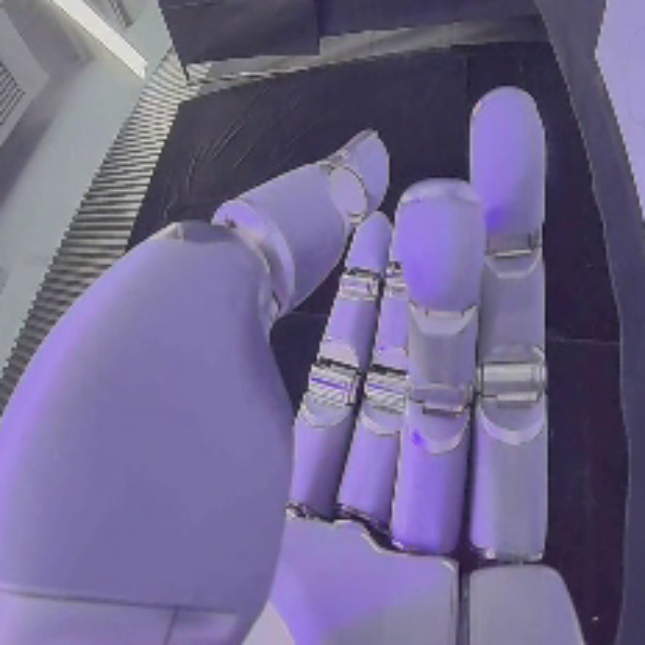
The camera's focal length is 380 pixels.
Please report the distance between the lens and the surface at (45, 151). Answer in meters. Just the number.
1.50
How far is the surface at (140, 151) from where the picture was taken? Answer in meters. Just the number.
1.23
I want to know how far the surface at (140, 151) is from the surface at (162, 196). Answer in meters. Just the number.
0.30
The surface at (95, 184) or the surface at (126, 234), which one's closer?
surface at (126, 234)
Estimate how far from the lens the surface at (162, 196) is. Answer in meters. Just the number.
1.08
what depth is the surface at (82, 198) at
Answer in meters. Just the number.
1.22
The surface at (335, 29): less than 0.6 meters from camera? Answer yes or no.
No.
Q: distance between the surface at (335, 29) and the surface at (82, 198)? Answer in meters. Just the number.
1.07
